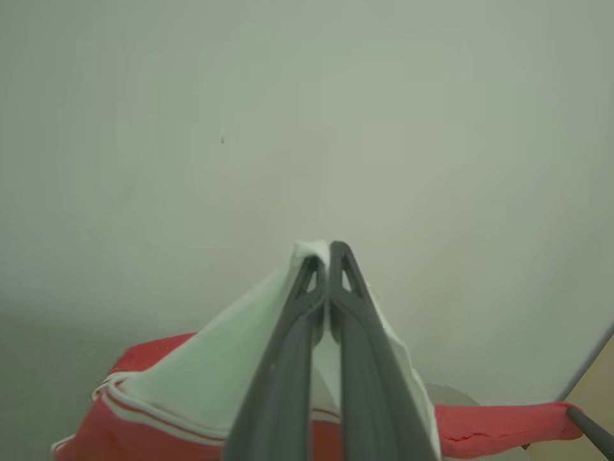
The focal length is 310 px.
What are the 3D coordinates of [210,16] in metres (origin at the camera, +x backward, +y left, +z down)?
(-0.440, 0.133, -0.297)

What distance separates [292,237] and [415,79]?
0.36 metres

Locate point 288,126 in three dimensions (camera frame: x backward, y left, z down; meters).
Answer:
(-0.513, 0.029, -0.169)

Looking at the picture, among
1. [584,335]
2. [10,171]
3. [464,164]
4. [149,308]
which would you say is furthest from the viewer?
[584,335]

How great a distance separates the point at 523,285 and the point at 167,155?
0.90 meters

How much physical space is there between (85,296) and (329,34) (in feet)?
1.84

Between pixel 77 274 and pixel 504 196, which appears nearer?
pixel 77 274

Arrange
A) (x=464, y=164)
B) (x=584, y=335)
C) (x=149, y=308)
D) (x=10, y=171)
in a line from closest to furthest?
(x=10, y=171)
(x=149, y=308)
(x=464, y=164)
(x=584, y=335)

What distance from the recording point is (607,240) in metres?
0.86

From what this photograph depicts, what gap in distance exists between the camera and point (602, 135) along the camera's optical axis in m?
0.72

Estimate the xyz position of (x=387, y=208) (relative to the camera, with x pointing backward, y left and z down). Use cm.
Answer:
(-61.4, -16.2, -4.4)

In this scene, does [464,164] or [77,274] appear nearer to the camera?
[77,274]

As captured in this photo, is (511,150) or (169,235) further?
(511,150)

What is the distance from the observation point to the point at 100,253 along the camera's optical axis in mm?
481

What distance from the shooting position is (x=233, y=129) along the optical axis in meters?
0.49

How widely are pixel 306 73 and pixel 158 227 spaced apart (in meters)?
0.34

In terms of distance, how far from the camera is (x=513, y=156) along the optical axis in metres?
0.67

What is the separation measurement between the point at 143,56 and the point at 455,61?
513 millimetres

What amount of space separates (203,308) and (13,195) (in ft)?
1.03

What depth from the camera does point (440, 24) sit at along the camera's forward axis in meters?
0.53

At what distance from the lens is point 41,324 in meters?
0.48

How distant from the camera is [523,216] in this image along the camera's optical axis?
2.389 feet

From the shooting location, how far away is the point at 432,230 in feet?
2.17
